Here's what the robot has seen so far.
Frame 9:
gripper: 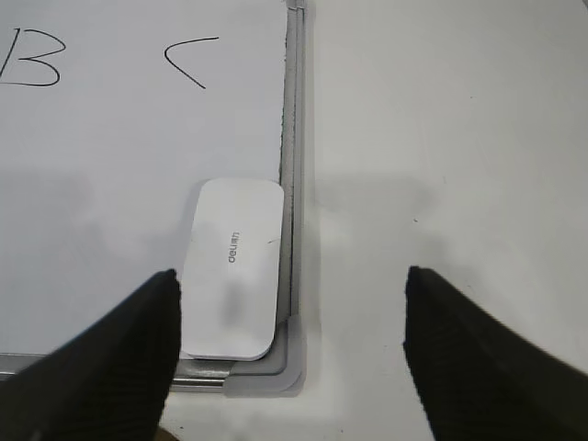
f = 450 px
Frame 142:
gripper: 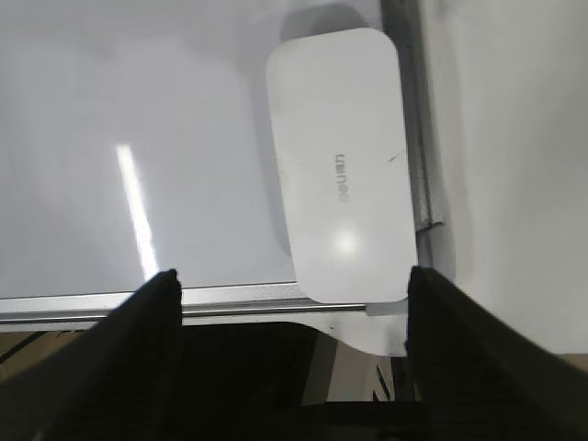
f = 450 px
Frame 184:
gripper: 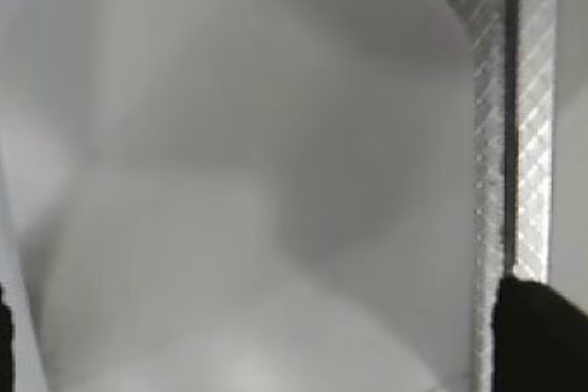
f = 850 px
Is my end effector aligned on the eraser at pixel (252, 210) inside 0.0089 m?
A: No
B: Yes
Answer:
A: No
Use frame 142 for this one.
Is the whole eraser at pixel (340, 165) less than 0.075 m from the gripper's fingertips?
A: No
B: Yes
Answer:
A: No
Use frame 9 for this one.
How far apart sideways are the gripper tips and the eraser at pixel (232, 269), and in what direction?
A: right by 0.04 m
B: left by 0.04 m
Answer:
B: left by 0.04 m
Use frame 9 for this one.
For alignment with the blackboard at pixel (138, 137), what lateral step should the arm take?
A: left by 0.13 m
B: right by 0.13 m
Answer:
A: left by 0.13 m
